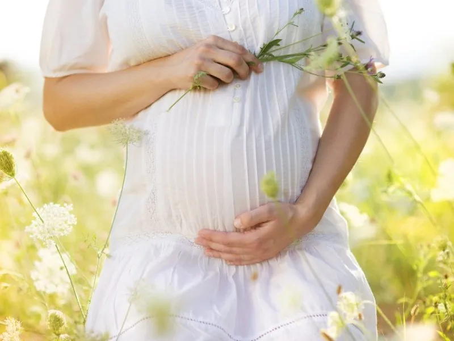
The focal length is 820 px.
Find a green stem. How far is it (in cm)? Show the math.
Pixel: (107, 238)
Endpoints: (87, 310), (126, 146)
Span in pixels = sqrt((126 - 87)^2 + (310 - 146)^2) = 169 px
Actual span ≈ 25.0 cm
Distance = focal length * actual span / span in pixels = 820 * 25.0 / 169 = 121.3 cm
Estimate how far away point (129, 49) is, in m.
1.33
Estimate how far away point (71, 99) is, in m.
1.38
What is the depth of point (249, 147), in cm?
124.6
